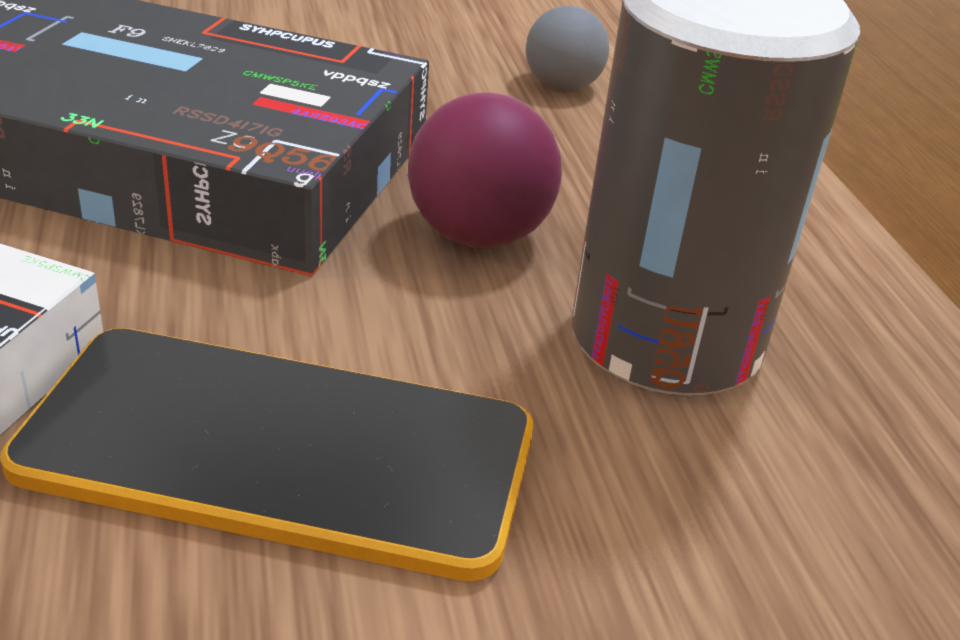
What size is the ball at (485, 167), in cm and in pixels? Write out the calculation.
Physical size ≈ 5.5 cm
Edges: (485, 92), (485, 247)
Size in pixels = 247 - 92 = 155 px
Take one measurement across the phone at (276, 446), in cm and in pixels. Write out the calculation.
Physical size ≈ 14.0 cm
Edges: (43, 398), (516, 497)
Size in pixels = √((516 - 43)² + (497 - 398)²) = 483 px
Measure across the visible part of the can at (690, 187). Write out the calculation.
Physical size ≈ 6.3 cm
Edges: (595, 172), (808, 206)
Size in pixels = √((808 - 595)² + (206 - 172)²) = 216 px
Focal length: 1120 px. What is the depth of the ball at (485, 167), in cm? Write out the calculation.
Distance from the camera = focal length · physical size / size in pixels = 1120 · 5.5 / 155 = 39.7 cm
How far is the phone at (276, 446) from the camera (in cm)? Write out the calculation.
Distance from the camera = focal length · physical size / size in pixels = 1120 · 14.0 / 483 = 32.5 cm
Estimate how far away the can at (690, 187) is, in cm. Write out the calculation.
Distance from the camera = focal length · physical size / size in pixels = 1120 · 6.3 / 216 = 32.7 cm
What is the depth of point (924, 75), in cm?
237.4
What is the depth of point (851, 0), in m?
2.717
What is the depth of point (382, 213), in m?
0.437
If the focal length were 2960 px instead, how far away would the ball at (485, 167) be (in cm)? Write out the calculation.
Distance from the camera = focal length · physical size / size in pixels = 2960 · 5.5 / 155 = 105.0 cm
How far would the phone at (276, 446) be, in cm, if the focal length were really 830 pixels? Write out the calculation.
Distance from the camera = focal length · physical size / size in pixels = 830 · 14.0 / 483 = 24.1 cm
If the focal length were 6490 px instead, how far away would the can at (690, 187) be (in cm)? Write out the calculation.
Distance from the camera = focal length · physical size / size in pixels = 6490 · 6.3 / 216 = 189.3 cm
